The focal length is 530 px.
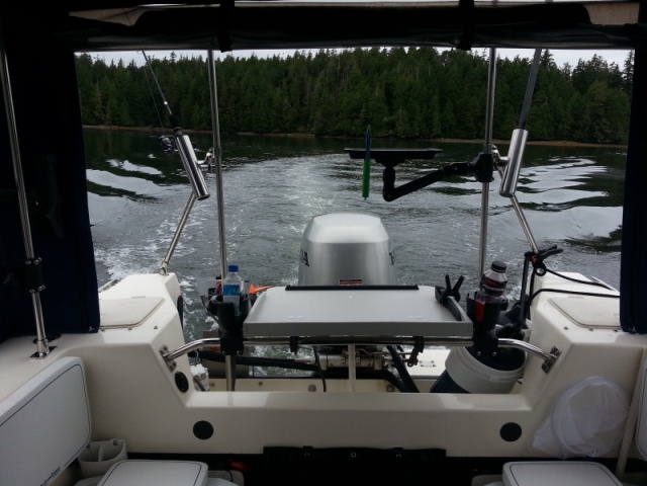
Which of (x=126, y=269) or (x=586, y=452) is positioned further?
(x=126, y=269)

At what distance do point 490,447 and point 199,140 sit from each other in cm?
234

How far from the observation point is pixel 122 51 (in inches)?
66.9

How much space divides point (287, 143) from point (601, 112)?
325cm

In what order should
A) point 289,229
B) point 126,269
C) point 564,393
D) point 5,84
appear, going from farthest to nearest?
point 289,229, point 126,269, point 564,393, point 5,84

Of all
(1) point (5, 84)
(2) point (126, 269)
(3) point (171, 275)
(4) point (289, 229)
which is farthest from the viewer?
(4) point (289, 229)

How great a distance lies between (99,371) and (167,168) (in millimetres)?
7611

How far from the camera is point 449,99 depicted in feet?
8.64

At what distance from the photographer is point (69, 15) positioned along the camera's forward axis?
1.60 m

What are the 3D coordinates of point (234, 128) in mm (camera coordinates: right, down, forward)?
(-476, -610, 2836)

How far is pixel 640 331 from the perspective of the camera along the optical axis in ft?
5.83

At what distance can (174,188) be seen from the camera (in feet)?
28.6

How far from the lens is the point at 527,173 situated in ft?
30.0

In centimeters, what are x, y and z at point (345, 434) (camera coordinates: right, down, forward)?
(7, 64, 178)

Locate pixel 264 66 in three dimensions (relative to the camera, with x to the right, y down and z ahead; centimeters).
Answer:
(-30, -91, 275)

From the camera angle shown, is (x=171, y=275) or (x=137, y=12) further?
(x=171, y=275)

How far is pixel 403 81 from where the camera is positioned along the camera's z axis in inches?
101

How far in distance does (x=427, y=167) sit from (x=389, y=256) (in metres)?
3.34

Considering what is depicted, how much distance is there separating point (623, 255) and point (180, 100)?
191 centimetres

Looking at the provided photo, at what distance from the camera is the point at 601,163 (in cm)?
854

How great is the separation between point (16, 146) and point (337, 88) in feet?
5.10

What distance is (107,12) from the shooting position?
1.61 metres

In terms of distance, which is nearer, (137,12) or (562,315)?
(137,12)
